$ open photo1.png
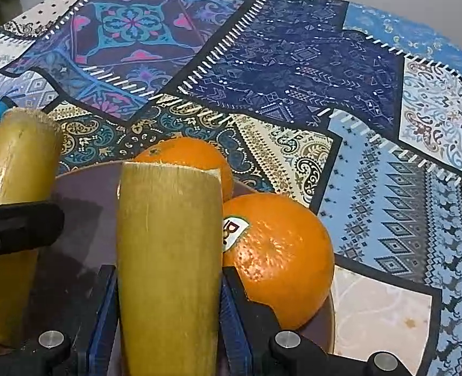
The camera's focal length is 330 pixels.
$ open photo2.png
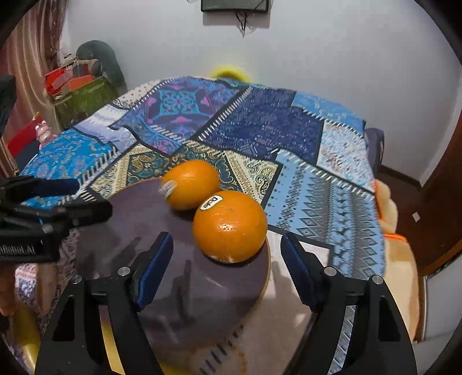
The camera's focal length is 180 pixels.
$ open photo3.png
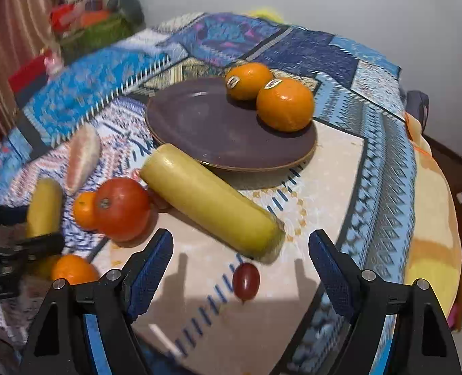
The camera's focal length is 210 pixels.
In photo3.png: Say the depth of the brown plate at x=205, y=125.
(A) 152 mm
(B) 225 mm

B

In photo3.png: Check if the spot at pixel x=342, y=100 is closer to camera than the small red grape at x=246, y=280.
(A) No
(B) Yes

A

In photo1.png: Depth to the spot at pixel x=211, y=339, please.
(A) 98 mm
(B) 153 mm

A

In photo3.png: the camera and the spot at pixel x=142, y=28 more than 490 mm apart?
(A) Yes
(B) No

A

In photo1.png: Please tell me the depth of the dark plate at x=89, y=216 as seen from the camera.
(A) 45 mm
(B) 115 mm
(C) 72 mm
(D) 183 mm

D

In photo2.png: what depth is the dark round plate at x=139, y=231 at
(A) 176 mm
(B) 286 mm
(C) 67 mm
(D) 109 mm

A

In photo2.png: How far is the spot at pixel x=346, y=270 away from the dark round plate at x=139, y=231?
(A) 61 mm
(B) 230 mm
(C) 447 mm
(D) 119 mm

B

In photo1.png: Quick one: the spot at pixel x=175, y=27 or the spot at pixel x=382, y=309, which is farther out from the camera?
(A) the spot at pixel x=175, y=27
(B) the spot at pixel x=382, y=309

A

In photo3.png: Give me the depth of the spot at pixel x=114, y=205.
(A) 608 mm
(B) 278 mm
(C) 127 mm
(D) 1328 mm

C

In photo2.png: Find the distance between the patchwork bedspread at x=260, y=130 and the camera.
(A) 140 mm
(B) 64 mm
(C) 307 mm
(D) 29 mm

C

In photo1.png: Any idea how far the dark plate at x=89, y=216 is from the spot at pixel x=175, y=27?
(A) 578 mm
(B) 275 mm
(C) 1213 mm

B

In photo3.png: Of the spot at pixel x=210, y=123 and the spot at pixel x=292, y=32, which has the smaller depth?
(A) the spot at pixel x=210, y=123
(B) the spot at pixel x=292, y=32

A

